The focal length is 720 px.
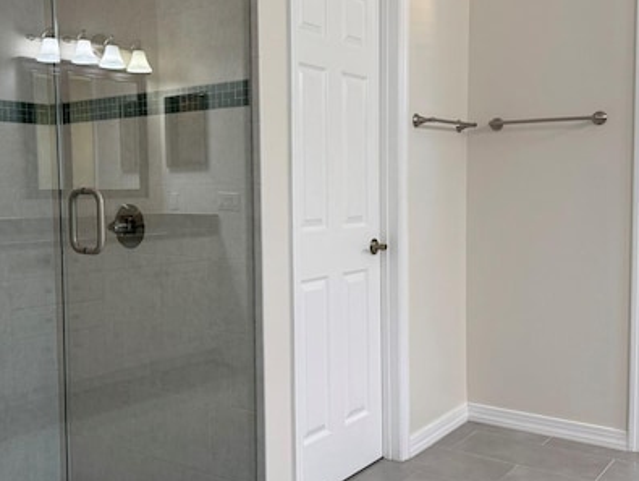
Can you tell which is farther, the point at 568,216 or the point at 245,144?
the point at 568,216

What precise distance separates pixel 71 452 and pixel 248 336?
2.27ft

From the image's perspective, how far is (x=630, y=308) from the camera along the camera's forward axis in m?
3.37

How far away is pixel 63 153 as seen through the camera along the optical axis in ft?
7.29

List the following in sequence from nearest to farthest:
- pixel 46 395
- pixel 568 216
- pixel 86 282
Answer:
1. pixel 86 282
2. pixel 46 395
3. pixel 568 216

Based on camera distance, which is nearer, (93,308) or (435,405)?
(93,308)

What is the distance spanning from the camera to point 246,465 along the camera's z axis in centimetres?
247

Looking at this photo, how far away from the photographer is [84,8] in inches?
85.2

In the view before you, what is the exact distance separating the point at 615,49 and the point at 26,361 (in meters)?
2.86

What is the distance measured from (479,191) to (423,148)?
1.68ft

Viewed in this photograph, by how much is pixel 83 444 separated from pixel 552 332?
7.52ft

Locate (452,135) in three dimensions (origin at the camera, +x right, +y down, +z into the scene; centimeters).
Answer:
(66, -52, 362)

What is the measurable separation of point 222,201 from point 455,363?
1.85m

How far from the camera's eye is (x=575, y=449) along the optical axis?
11.2ft

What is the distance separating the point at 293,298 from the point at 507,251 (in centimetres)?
152

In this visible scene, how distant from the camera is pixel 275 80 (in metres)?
2.46

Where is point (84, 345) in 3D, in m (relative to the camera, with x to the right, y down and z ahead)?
(-0.78, 0.35, 2.36)

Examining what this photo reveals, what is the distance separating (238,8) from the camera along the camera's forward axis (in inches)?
93.9

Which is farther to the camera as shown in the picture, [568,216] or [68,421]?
[568,216]

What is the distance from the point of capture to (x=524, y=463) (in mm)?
3239

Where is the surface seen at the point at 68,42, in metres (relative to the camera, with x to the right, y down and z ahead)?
(-0.79, -0.62, 2.19)

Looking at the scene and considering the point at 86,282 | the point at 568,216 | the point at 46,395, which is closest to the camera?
the point at 86,282

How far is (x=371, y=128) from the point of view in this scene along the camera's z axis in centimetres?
315
